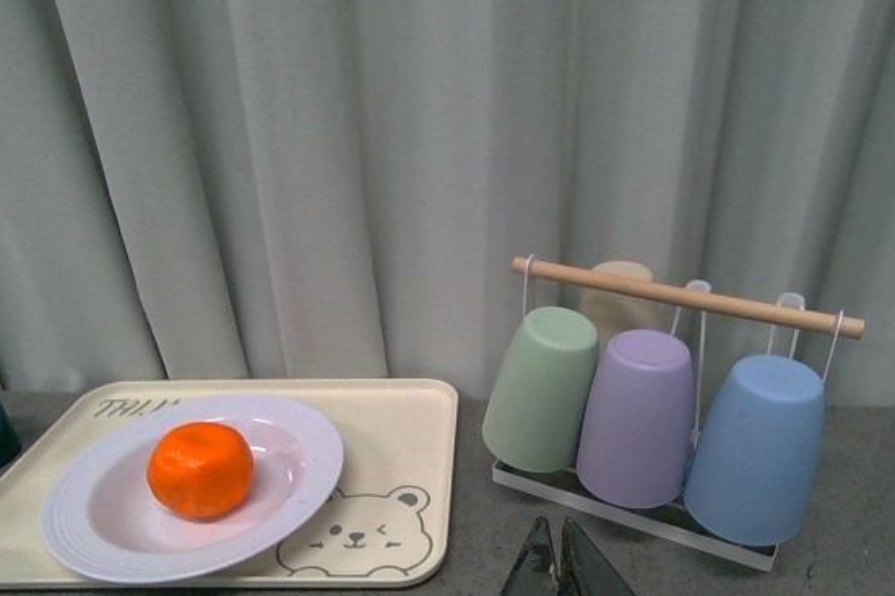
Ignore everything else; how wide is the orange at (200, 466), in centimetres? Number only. 7.6
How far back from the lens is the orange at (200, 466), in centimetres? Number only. 48.3
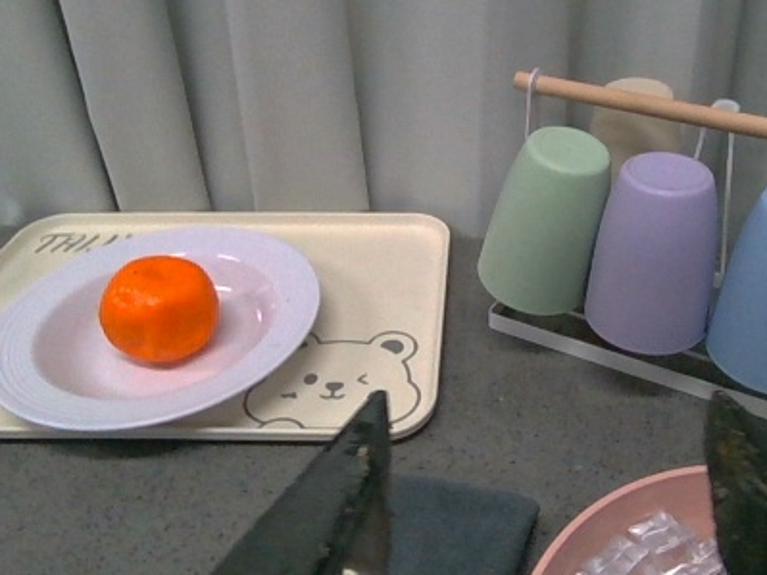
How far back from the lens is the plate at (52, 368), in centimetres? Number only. 51.4
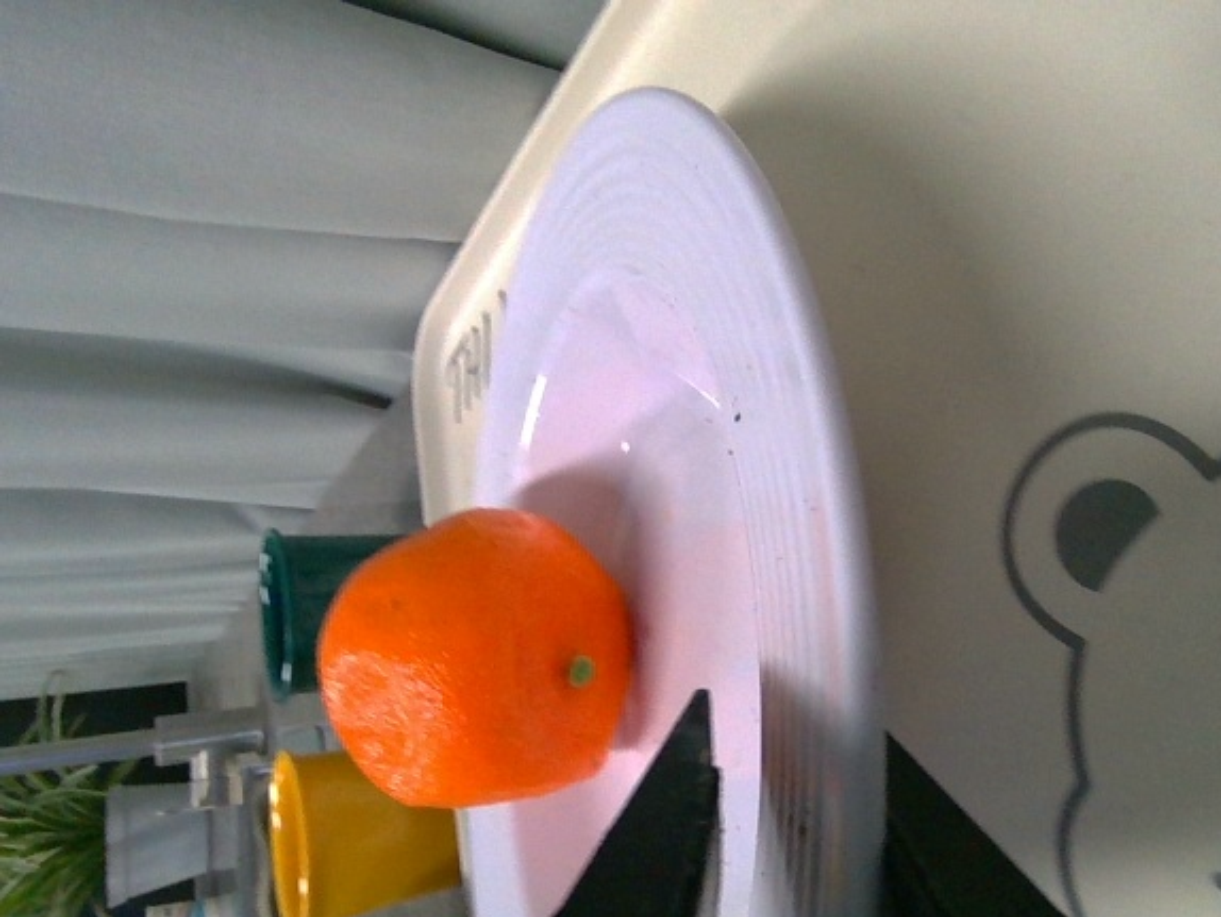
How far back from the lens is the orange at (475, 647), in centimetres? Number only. 16.7
